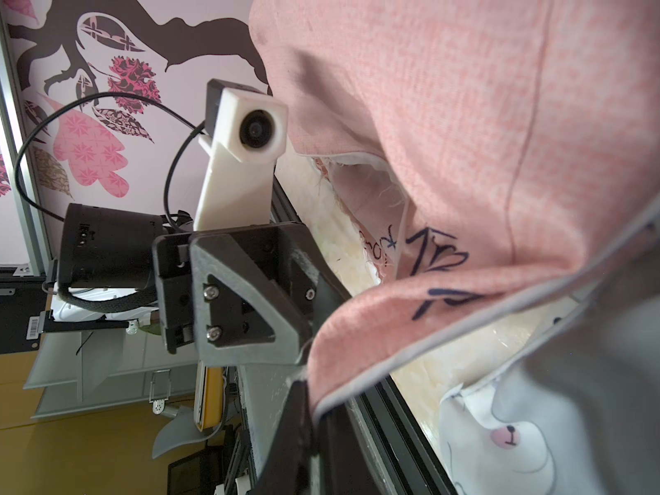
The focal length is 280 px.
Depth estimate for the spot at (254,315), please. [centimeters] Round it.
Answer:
About 15 cm
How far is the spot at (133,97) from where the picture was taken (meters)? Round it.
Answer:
About 0.46 m
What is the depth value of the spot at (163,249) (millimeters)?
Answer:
About 151 mm
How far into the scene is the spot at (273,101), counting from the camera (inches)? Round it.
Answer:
About 6 in
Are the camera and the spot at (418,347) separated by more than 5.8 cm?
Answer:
Yes
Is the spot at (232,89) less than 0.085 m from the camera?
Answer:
No
